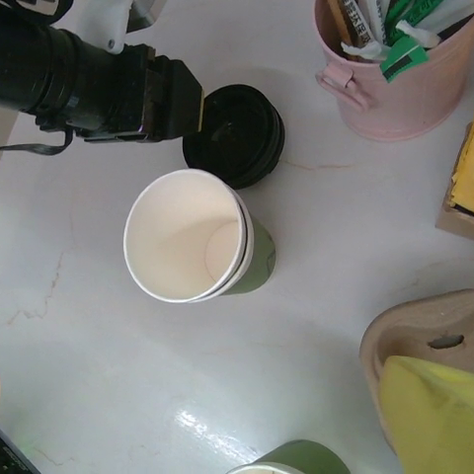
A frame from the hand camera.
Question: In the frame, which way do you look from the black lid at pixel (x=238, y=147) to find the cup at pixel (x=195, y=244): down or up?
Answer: Down.

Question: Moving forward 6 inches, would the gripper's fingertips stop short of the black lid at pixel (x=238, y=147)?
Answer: Yes.

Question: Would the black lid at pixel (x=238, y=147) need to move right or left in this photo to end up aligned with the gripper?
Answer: Left.

